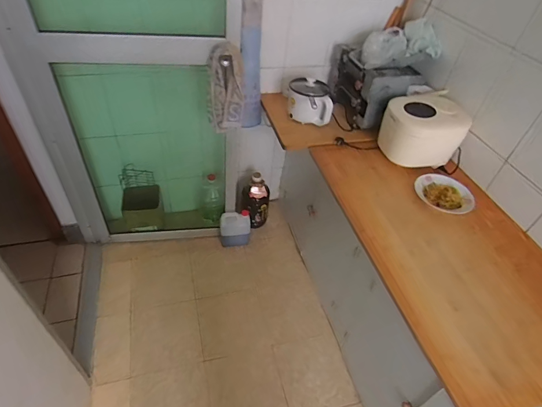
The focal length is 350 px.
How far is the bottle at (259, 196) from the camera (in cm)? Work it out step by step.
Edge pixels: (256, 171), (261, 226)
Physical size ≈ 30.9 cm
Size in the image = √((261 - 256)² + (226 - 171)²) = 55 px
Depth = focal length · physical size / size in the image = 350 · 30.9 / 55 = 196.6 cm
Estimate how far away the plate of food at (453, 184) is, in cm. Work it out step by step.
Edge pixels: (413, 183), (475, 204)
Physical size ≈ 23.5 cm
Size in the image = √((475 - 413)² + (204 - 183)²) = 65 px
Depth = focal length · physical size / size in the image = 350 · 23.5 / 65 = 126.5 cm
